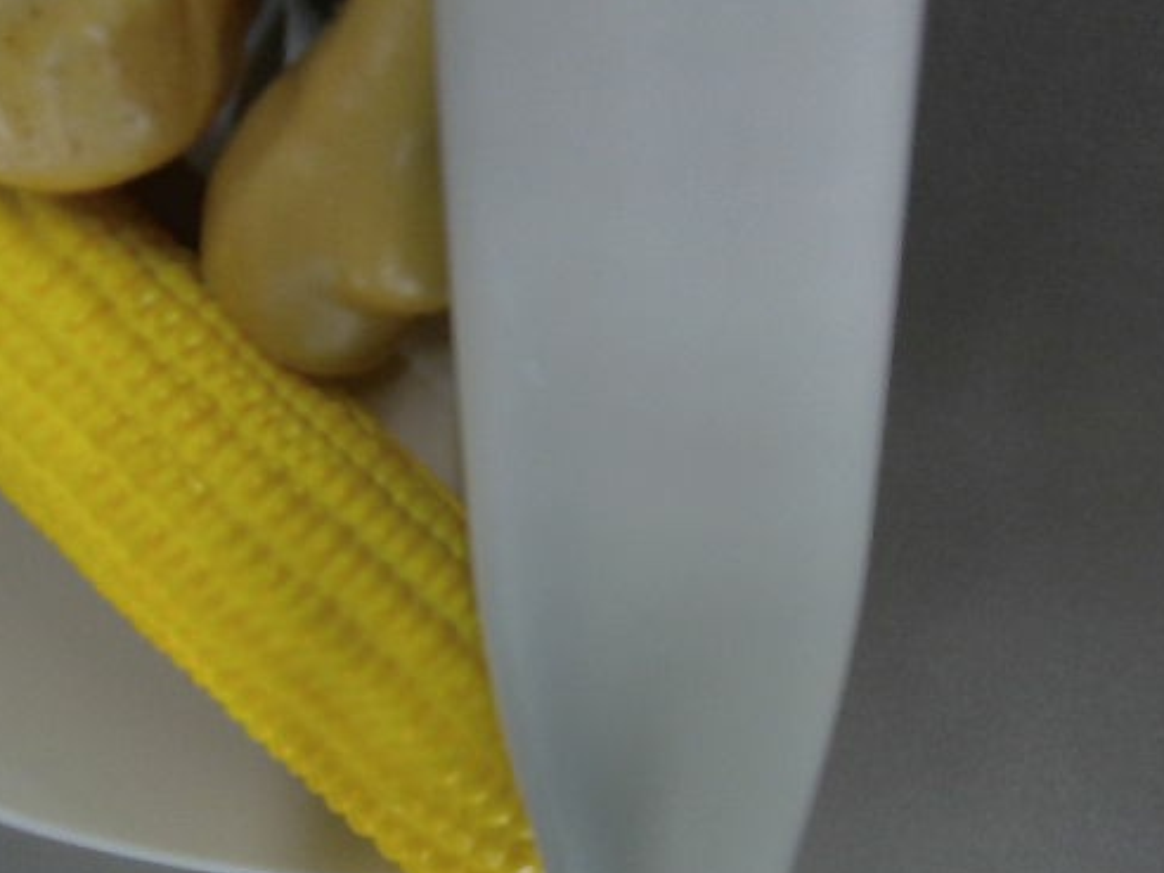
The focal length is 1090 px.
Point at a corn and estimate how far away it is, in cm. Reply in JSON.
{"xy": [249, 519], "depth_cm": 14.7}
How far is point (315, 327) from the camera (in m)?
0.143
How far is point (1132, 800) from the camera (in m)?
0.178
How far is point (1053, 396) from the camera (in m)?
0.155
